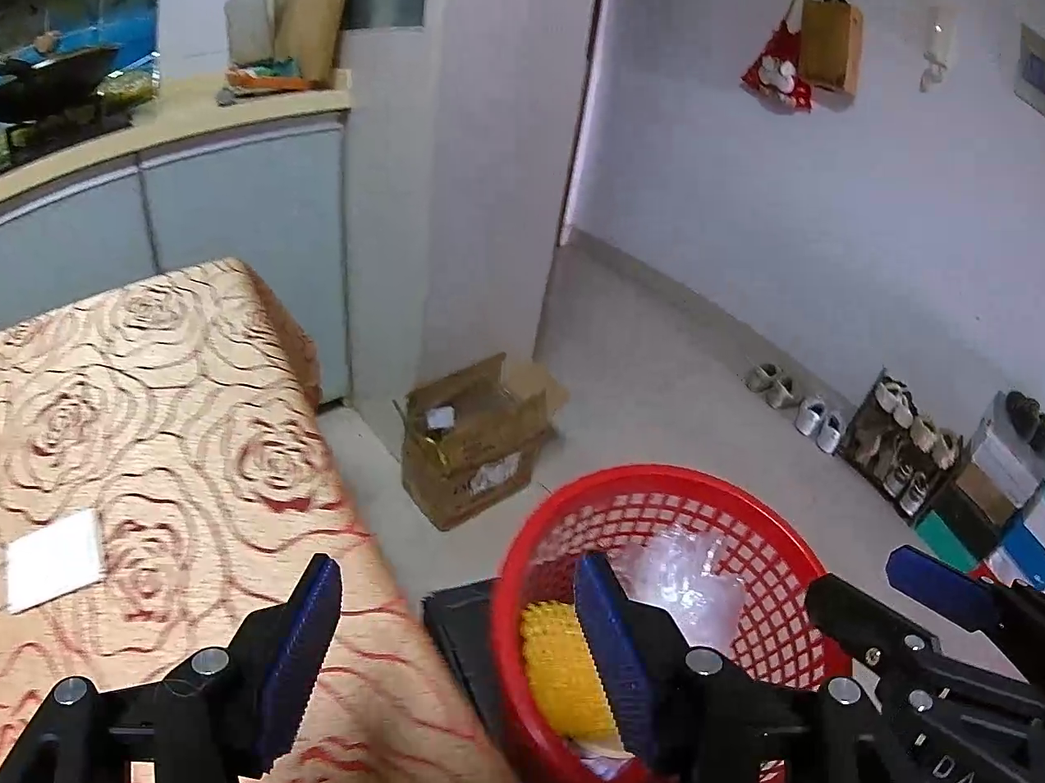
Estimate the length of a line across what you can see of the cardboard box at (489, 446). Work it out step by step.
Physical size: about 28.9 cm
Endpoints: (450, 375), (514, 492)
Size in pixels = sqrt((514 - 450)^2 + (492 - 375)^2) = 133 px
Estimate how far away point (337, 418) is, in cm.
124.3
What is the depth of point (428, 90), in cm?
59.2
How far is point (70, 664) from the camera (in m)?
0.16
